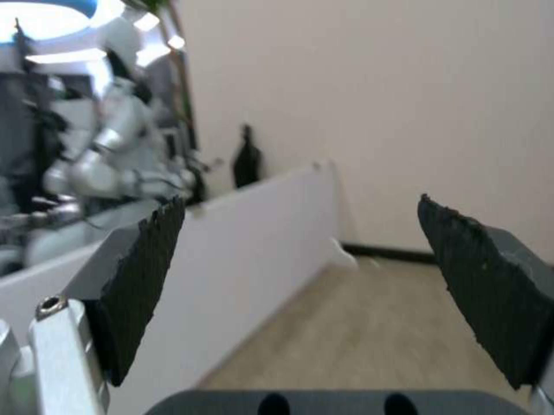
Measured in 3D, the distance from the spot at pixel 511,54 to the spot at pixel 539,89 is 12.8 centimeters.
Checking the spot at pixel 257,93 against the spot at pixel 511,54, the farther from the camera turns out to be the spot at pixel 257,93.
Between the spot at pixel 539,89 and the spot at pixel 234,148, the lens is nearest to the spot at pixel 539,89.
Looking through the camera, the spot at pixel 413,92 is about 120.2 centimeters away.
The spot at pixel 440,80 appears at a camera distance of 113.2 centimeters.
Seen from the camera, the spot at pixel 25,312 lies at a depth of 57.2 centimeters.
